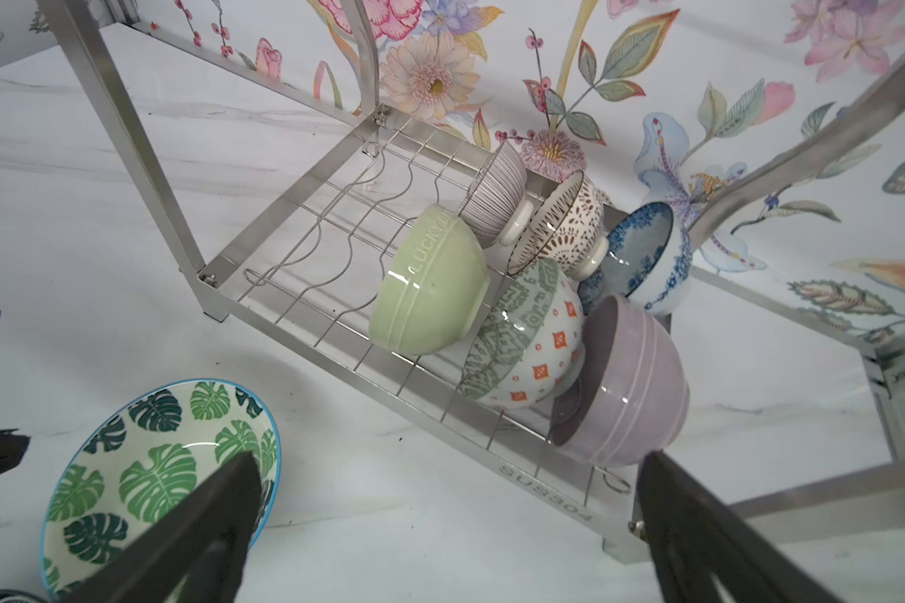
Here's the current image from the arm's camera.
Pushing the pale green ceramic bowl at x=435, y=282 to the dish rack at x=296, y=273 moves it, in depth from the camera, farther
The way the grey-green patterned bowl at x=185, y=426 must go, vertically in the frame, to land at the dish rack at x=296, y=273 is up.
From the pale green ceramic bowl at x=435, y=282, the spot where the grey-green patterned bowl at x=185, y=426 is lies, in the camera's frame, 181 millimetres left, 99 millimetres down and 21 millimetres forward.
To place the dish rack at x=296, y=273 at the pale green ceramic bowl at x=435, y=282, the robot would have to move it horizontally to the right in the image.
